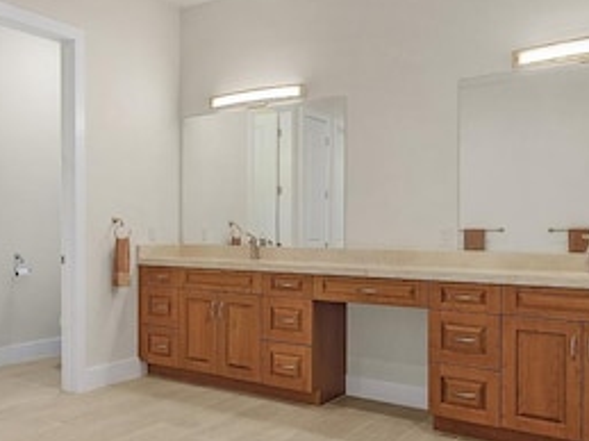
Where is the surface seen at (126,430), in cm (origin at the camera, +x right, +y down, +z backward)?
(-92, 116, -344)

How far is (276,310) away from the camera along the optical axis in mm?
4279

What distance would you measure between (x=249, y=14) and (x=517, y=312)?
2.83 meters

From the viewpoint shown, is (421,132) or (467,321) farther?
(421,132)

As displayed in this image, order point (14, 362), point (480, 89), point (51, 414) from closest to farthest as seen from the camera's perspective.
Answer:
point (51, 414), point (480, 89), point (14, 362)

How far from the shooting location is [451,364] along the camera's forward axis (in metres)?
3.78

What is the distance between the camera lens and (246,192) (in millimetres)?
5035

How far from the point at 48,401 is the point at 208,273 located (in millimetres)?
1379

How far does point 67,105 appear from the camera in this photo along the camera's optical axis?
168 inches

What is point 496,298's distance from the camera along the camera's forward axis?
3.69 m

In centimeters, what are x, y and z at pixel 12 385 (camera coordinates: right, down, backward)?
(-202, 119, -435)

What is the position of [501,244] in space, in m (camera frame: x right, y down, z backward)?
(1.14, 0.15, -4.22)

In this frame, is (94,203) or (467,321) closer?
(467,321)

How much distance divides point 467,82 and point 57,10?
2.59m

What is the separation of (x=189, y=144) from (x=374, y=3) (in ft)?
5.50

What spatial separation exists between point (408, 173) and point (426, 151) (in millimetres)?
174

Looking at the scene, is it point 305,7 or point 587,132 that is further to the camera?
point 305,7

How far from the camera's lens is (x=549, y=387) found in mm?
3537

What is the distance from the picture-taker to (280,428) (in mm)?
3707

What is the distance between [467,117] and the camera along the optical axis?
14.2 feet

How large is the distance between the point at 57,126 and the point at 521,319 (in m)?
4.25

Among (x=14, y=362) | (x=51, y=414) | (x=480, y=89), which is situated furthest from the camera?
(x=14, y=362)

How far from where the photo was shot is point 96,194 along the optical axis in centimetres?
444
